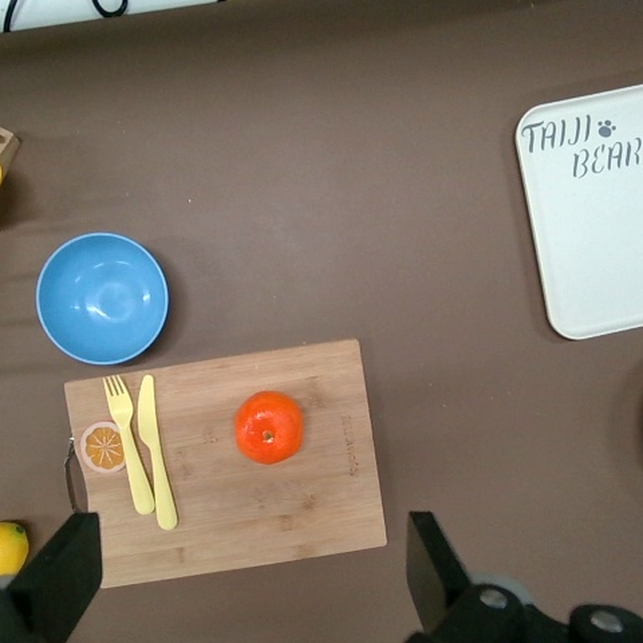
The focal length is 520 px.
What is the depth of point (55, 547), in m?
0.128
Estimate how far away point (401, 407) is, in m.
0.591
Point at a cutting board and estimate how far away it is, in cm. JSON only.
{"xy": [249, 515], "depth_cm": 58.0}
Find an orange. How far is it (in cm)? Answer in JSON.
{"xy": [267, 422], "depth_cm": 51.8}
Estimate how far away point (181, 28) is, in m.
0.572
